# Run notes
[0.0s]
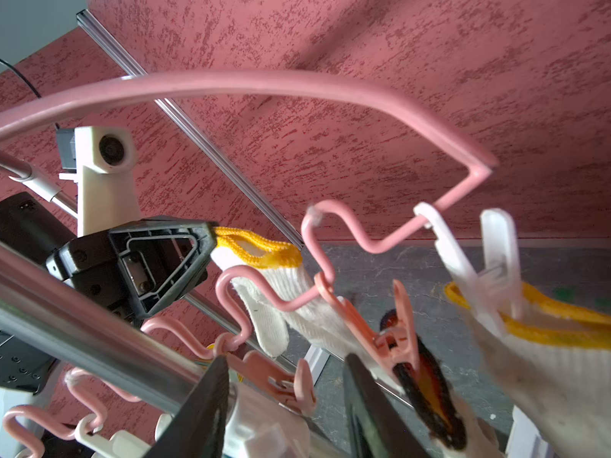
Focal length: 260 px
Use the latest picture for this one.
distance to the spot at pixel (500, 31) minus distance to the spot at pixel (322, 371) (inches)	-11.8
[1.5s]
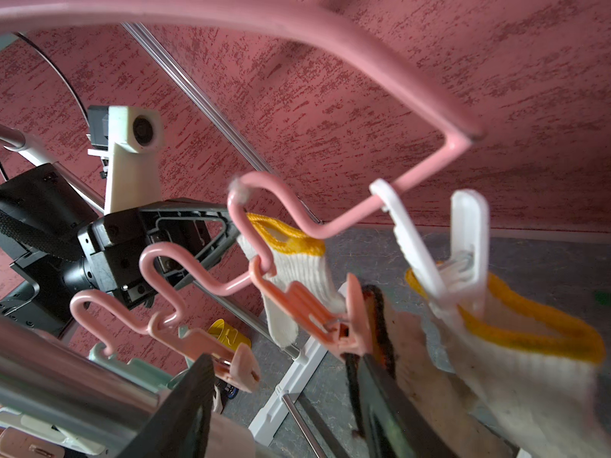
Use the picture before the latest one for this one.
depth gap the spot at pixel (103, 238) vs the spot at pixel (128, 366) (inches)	3.1
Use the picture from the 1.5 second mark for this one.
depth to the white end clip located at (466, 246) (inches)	4.2
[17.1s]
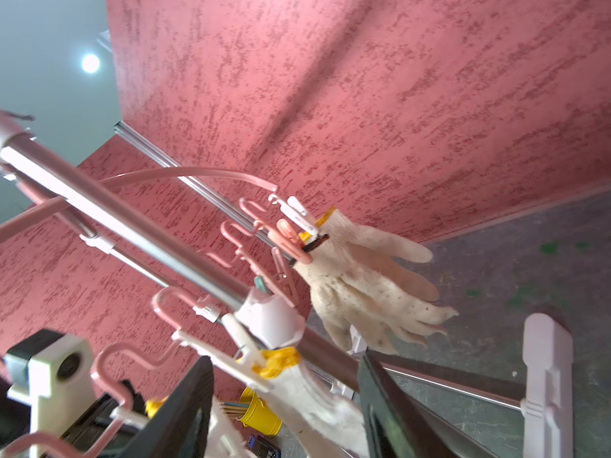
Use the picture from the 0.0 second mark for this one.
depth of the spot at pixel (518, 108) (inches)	14.4
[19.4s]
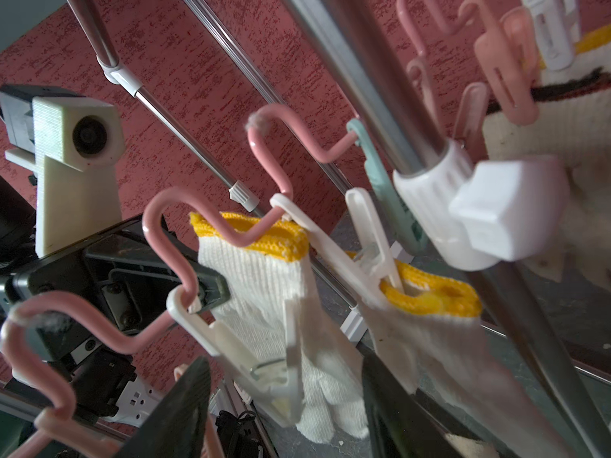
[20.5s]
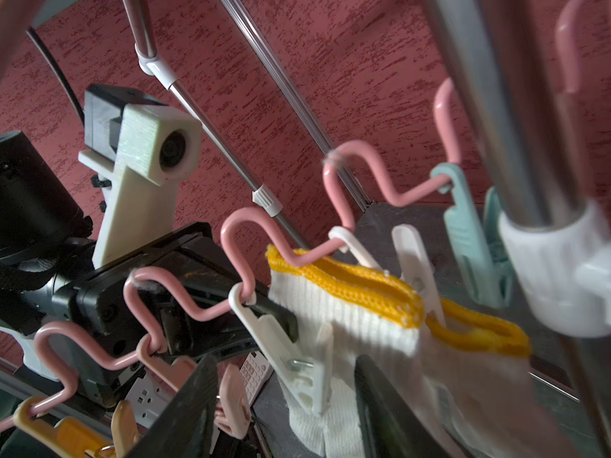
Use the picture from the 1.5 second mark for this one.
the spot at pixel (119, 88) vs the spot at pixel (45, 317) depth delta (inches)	18.3
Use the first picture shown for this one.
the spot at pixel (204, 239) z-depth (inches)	6.6
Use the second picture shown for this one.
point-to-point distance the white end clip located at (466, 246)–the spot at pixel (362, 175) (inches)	22.2
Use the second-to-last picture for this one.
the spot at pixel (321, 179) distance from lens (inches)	39.1
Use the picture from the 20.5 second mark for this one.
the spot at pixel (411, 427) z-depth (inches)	2.6
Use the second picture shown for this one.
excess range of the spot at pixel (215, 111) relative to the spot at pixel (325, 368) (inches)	9.0
